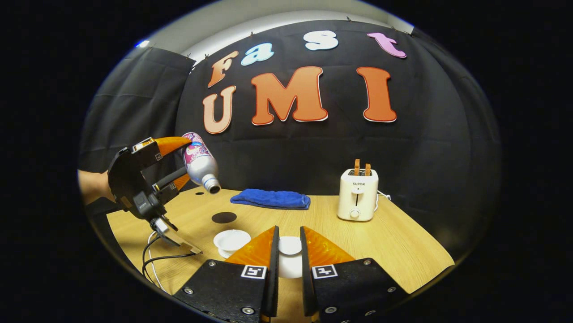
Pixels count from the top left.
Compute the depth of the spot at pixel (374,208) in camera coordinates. about 36.6 centimeters
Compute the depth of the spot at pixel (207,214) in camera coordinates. about 47.0 centimeters
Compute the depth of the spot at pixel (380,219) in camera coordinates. about 36.1 centimeters
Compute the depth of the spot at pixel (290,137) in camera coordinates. about 64.0 centimeters
